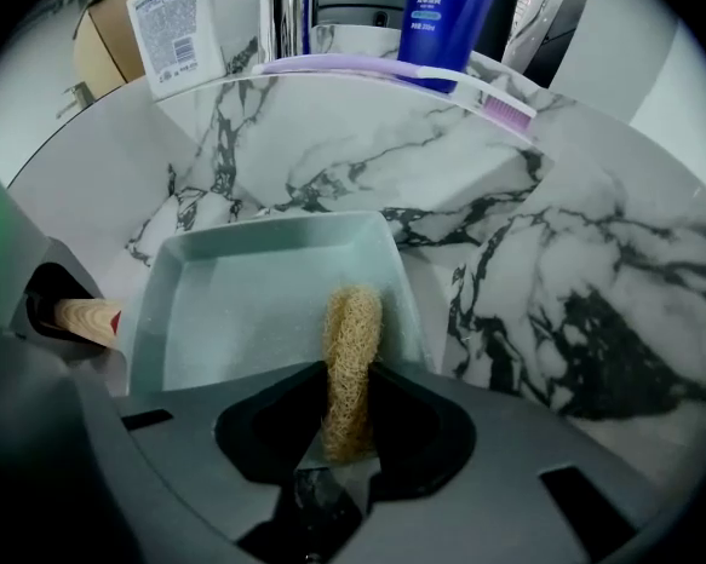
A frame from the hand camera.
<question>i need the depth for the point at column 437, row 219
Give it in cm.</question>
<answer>13.0 cm.</answer>
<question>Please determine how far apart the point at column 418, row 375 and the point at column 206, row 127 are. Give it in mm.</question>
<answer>Estimated: 252 mm.</answer>
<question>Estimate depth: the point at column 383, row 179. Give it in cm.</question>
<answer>Roughly 11.7 cm.</answer>
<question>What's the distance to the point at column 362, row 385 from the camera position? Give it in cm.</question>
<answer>Roughly 9.1 cm from the viewpoint.</answer>
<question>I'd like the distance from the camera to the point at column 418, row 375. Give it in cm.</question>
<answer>The camera is 8.0 cm from the point at column 418, row 375.</answer>
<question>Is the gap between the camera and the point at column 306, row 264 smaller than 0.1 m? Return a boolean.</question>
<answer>False</answer>
